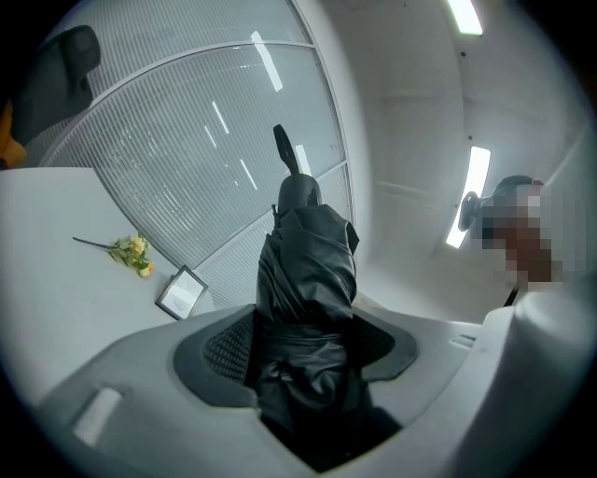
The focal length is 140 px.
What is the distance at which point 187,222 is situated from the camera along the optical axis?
665mm

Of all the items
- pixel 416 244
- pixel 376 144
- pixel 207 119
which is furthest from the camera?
pixel 416 244

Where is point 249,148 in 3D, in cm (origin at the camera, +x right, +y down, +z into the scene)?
(-28.7, -52.9, 73.5)

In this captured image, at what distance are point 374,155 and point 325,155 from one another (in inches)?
41.60

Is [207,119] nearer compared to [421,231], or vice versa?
[207,119]

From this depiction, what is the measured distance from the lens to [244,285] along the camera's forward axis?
3.507 ft

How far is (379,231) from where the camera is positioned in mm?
2737

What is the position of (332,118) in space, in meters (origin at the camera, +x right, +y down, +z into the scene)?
(0.308, -1.060, 1.009)

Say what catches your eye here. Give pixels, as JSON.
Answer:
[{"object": "umbrella", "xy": [308, 280]}, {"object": "glass wall", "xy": [187, 160]}]

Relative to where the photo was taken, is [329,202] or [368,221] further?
[368,221]

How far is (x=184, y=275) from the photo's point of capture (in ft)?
1.64

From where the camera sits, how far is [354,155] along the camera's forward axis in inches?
54.17

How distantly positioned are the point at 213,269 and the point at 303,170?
978 millimetres

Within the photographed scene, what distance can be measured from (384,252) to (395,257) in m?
0.27

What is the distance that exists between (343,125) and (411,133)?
1188 millimetres

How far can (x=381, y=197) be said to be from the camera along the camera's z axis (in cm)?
217.8

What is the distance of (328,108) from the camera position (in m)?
0.95

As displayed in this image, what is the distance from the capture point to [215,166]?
65.8 cm
